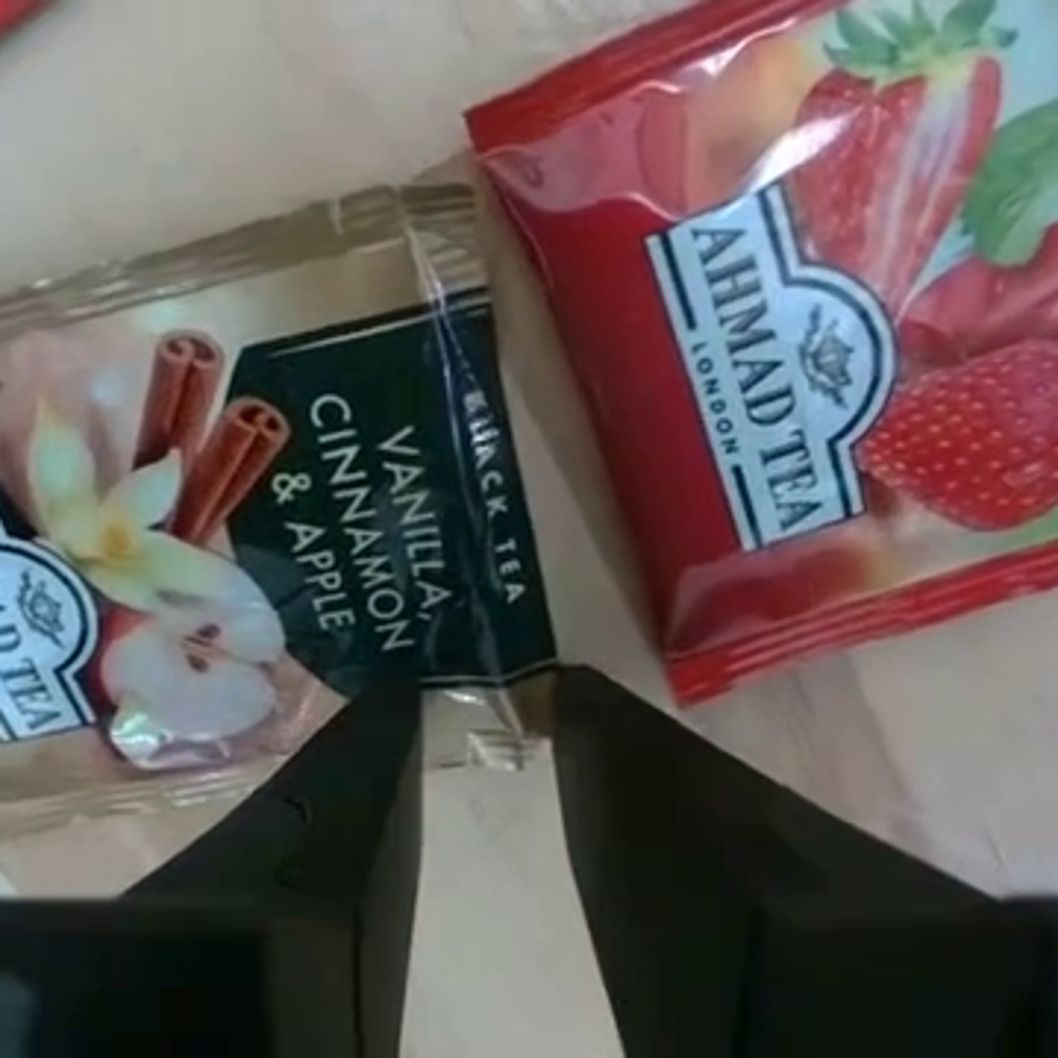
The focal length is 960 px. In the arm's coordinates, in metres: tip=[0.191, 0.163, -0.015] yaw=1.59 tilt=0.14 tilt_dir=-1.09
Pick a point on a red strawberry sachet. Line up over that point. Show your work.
Red strawberry sachet: at (924, 327)
Going straight down, the gripper lands at: (490, 695)
Gap right in the picture ≈ 0.038 m
Gap up in the picture ≈ 0.043 m
Picture right, in the arm's axes = (cos(yaw), sin(yaw)) = (cos(1.59), sin(1.59)) = (-0.019, 1.000)
Picture up, in the arm's axes = (-sin(yaw), cos(yaw)) = (-1.000, -0.019)
Move = gap right × picture right + gap up × picture up = 0.038 × (-0.019, 1.000) + 0.043 × (-1.000, -0.019) = (-0.044, 0.037) m
Target = tip + move = (0.191, 0.163) + (-0.044, 0.037) = (0.147, 0.200) m
Distance to move = √((-0.044)² + 0.037²) = 0.057 m
Already lined up (within 0.02 m)? 0.057 ≥ 0.02, so no
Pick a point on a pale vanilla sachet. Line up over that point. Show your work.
Pale vanilla sachet: at (192, 559)
Going straight down, the gripper lands at: (490, 695)
Gap right in the picture ≈ -0.032 m
Gap up in the picture ≈ 0.017 m
Picture right, in the arm's axes = (cos(yaw), sin(yaw)) = (cos(1.59), sin(1.59)) = (-0.019, 1.000)
Picture up, in the arm's axes = (-sin(yaw), cos(yaw)) = (-1.000, -0.019)
Move = gap right × picture right + gap up × picture up = -0.032 × (-0.019, 1.000) + 0.017 × (-1.000, -0.019) = (-0.016, -0.032) m
Target = tip + move = (0.191, 0.163) + (-0.016, -0.032) = (0.175, 0.131) m
Distance to move = √((-0.016)² + (-0.032)²) = 0.036 m
Already lined up (within 0.02 m)? 0.036 ≥ 0.02, so no
